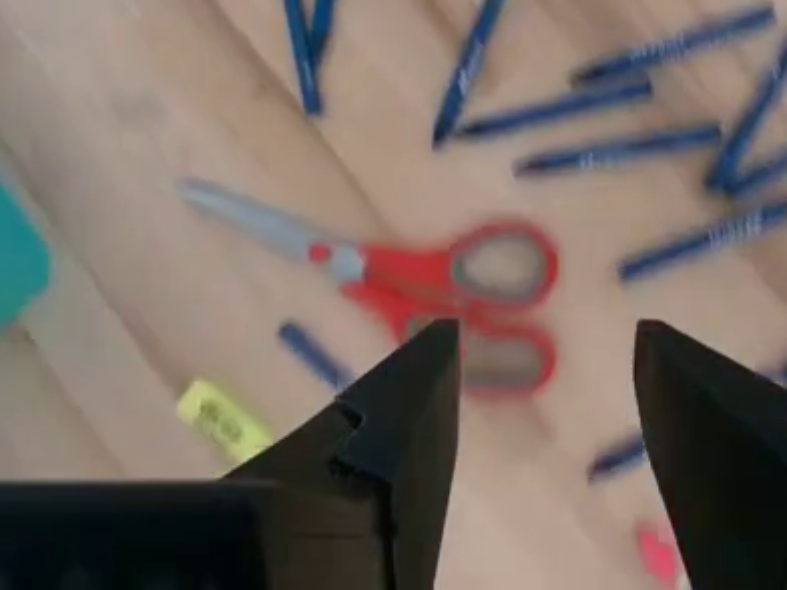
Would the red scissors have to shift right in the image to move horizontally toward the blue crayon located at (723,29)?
yes

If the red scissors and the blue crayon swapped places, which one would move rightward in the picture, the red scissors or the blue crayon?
the red scissors

